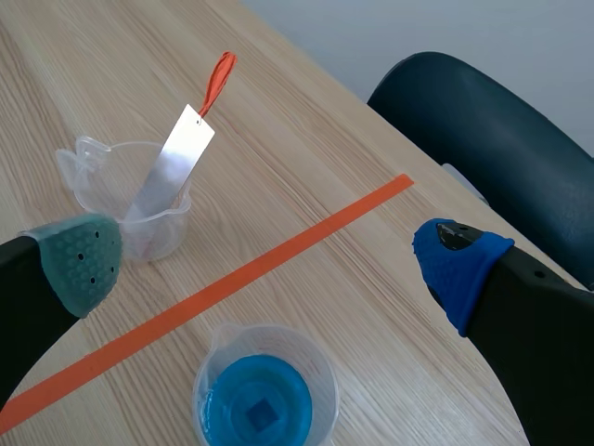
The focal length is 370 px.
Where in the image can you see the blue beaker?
(264, 398)

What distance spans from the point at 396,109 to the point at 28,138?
53.0 centimetres

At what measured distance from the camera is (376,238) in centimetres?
43.5

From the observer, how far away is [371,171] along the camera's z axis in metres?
0.504

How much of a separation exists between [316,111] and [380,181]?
0.156 metres

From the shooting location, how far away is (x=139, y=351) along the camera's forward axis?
1.024 feet

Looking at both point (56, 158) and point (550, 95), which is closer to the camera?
point (56, 158)

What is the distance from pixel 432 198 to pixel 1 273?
486 mm

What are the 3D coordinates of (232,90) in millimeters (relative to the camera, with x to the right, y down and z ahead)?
(-106, -197, 547)

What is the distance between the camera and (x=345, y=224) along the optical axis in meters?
0.439

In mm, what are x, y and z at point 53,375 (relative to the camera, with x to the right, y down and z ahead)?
(-201, 124, 288)

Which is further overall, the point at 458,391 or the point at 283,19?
the point at 283,19

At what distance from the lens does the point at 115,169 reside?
0.344m

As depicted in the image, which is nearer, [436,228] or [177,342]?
[436,228]

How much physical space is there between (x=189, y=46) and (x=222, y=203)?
329 millimetres

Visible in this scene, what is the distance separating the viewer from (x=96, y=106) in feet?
1.544

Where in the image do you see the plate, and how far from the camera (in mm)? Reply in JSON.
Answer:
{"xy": [173, 165], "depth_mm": 326}

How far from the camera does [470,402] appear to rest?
0.343m

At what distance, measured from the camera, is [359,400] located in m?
0.324
